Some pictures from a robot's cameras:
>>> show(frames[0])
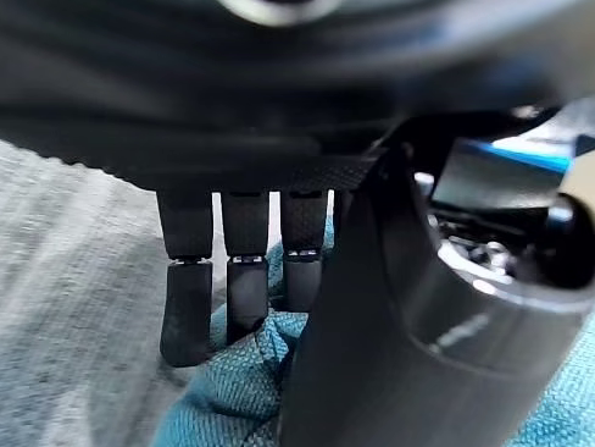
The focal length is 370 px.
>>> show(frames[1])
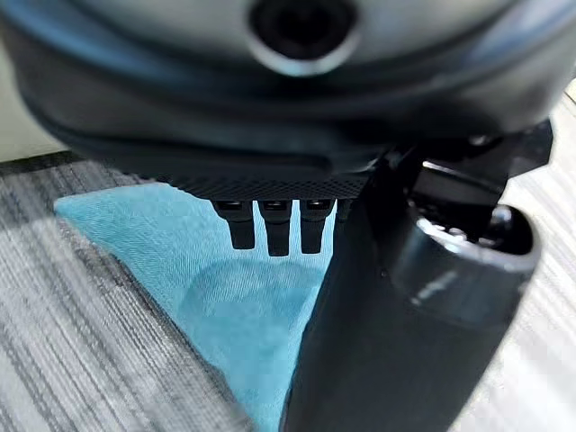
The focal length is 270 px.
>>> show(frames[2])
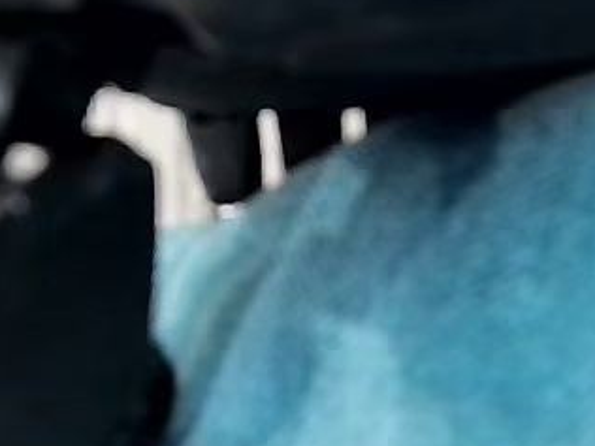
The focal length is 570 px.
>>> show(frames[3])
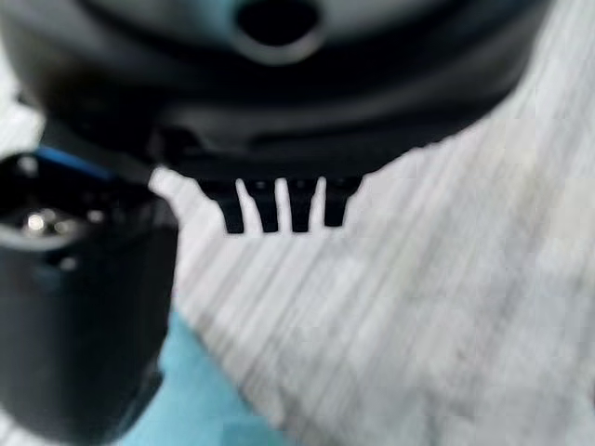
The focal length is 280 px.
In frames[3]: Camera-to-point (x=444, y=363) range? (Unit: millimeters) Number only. 248
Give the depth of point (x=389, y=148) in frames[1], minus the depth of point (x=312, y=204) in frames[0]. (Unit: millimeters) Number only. -70
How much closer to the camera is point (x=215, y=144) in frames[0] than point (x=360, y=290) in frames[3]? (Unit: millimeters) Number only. 207
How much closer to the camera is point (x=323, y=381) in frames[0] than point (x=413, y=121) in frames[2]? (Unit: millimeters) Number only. 32
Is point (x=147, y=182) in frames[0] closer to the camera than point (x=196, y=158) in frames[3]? no
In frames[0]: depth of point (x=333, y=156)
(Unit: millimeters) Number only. 71
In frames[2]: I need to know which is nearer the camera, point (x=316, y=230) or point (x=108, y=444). point (x=108, y=444)
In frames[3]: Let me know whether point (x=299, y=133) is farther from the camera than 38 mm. yes
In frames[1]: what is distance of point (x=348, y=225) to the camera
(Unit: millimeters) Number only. 69
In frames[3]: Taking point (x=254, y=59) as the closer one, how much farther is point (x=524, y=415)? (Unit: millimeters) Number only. 187
